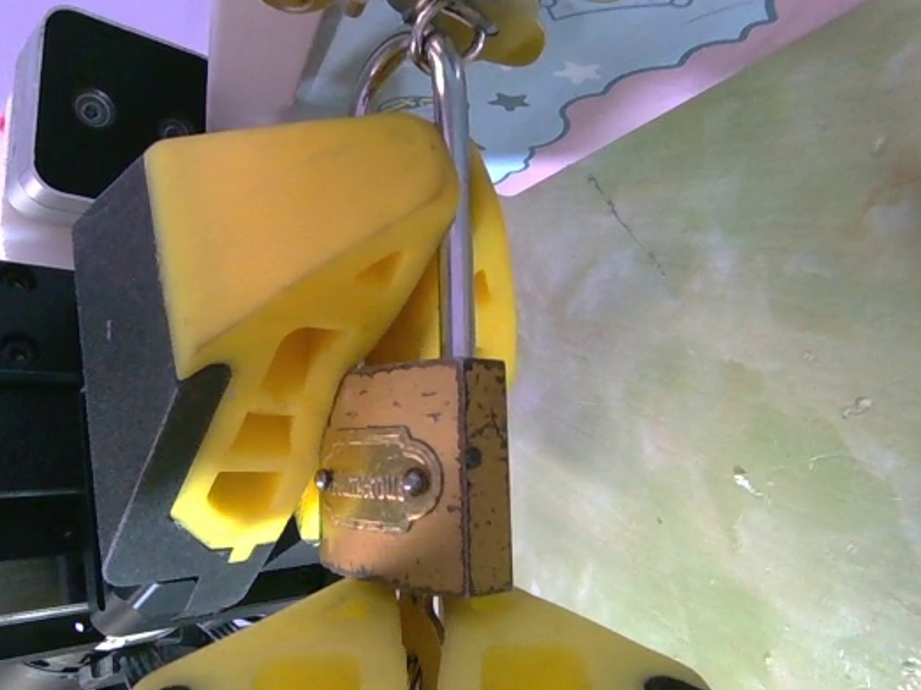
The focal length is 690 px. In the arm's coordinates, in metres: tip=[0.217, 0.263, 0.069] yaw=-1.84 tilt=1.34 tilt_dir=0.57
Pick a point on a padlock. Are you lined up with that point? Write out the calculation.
Padlock: at (412, 477)
Spot straight below the gripper: (772, 585)
Gap right in the image ≈ 0.018 m, ignoring height (the point only appears left of the landing spot because of the viewpoint)
Gap up in the image ≈ 0.015 m
Image right, in the arm's axes = (cos(yaw), sin(yaw)) = (cos(-1.84), sin(-1.84)) = (-0.266, -0.964)
Image up, in the arm's axes = (-sin(yaw), cos(yaw)) = (0.964, -0.266)
Move = gap right * image right + gap up * image up = 0.018 * (-0.266, -0.964) + 0.015 * (0.964, -0.266) = (0.010, -0.021) m
Target = tip + move = (0.217, 0.263) + (0.010, -0.021) = (0.227, 0.242) m
Length of the move = sqrt(0.010^2 + (-0.021)^2) = 0.023 m
Lined up (within 0.02 m)? 0.023 >= 0.02, so no
